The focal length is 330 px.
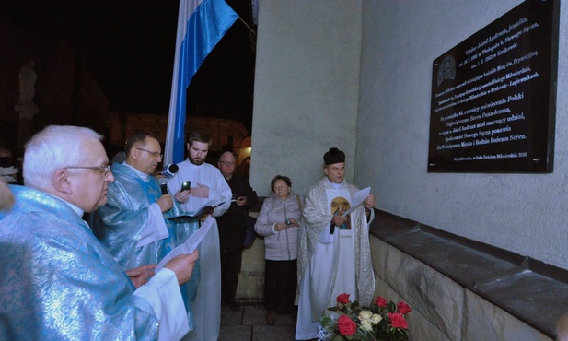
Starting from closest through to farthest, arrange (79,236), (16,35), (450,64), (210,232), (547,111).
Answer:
(79,236) < (547,111) < (450,64) < (210,232) < (16,35)

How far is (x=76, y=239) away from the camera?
1072 mm

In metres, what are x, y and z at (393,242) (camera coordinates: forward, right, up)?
(2.62, 0.88, -0.58)

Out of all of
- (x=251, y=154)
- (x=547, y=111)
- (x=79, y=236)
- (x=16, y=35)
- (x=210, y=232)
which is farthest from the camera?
(x=16, y=35)

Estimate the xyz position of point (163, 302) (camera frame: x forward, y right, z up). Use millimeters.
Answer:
(1269, -468, -512)

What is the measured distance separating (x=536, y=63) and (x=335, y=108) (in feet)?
9.93

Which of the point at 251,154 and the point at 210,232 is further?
the point at 251,154

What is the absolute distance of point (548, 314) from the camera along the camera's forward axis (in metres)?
1.24

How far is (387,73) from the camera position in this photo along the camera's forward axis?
3.58 metres

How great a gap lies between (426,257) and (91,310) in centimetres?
183

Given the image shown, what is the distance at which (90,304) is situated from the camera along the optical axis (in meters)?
1.00

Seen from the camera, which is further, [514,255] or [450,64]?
[450,64]

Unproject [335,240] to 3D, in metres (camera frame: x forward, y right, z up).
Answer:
(3.23, 0.51, -0.69)

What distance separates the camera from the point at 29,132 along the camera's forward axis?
1234 cm

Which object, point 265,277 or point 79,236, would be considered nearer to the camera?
point 79,236

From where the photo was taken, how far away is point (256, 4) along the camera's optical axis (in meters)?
4.48

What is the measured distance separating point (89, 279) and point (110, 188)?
59.6 inches

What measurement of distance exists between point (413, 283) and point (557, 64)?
1.54m

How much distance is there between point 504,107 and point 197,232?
180cm

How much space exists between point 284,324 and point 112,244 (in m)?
2.18

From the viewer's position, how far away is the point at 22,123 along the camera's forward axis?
1224cm

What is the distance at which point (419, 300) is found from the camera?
2.22 m

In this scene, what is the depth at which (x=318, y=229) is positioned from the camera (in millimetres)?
3227
